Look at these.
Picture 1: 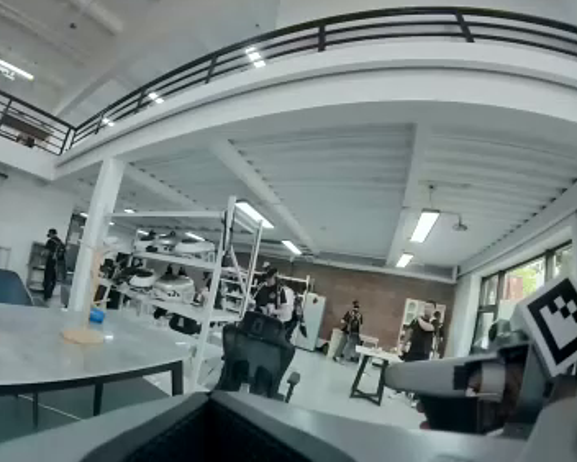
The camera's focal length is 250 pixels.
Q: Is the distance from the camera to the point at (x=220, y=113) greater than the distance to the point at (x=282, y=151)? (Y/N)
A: N
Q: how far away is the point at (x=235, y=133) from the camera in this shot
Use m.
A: Around 2.27 metres
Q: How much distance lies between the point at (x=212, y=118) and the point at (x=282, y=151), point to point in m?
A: Around 0.97 metres
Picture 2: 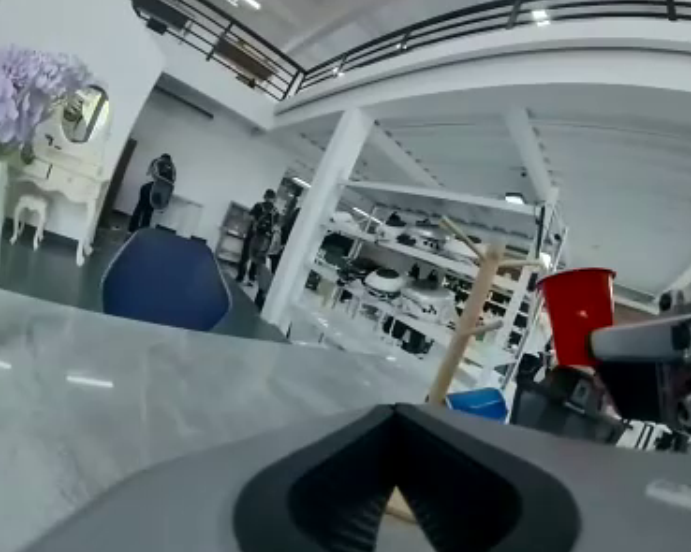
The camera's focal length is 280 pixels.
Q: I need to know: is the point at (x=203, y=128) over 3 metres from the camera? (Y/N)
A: Y
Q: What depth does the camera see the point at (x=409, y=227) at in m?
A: Around 2.06 metres
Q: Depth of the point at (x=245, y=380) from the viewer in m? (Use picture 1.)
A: Around 1.52 metres
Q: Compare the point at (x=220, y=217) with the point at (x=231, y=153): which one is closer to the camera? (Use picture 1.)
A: The point at (x=220, y=217)
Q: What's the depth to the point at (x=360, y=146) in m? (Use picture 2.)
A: Around 2.75 metres
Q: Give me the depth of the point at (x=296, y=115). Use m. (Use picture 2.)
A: Around 3.68 metres
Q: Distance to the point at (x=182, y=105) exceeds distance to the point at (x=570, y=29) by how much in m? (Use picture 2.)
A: Around 3.08 metres
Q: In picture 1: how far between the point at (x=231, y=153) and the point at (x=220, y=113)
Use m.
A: Around 0.72 metres
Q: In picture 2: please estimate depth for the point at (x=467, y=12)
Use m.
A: Around 2.03 metres
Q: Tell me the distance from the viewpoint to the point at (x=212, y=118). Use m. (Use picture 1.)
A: Around 2.18 metres
